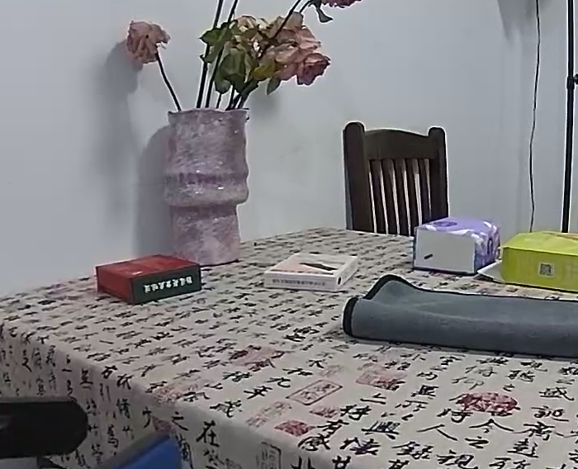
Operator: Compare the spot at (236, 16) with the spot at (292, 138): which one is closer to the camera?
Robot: spot at (236, 16)
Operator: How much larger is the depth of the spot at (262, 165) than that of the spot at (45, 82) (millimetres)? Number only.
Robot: 379
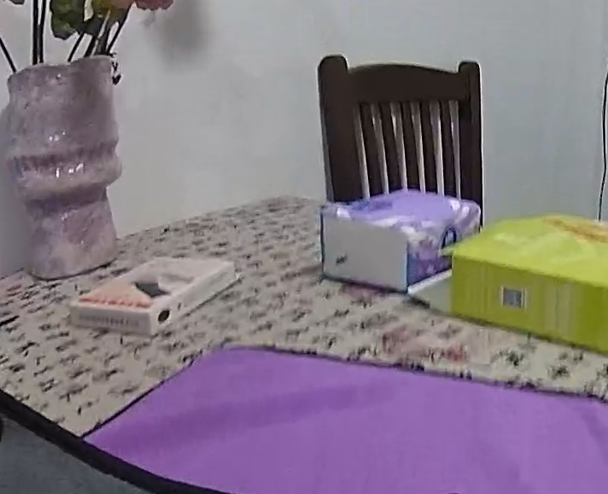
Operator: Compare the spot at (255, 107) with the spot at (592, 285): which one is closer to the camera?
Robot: spot at (592, 285)
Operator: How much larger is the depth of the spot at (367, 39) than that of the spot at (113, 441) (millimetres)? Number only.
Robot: 803
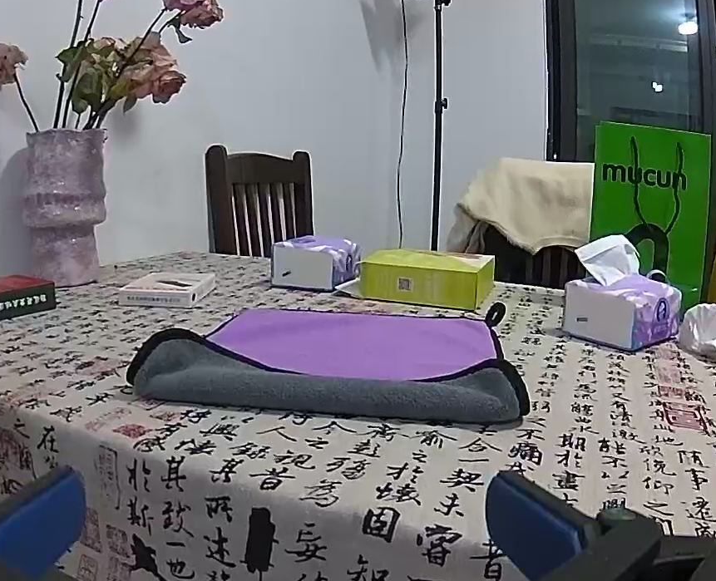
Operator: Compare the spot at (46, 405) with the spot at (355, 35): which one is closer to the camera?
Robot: spot at (46, 405)
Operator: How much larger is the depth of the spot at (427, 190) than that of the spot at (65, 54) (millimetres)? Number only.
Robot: 1458
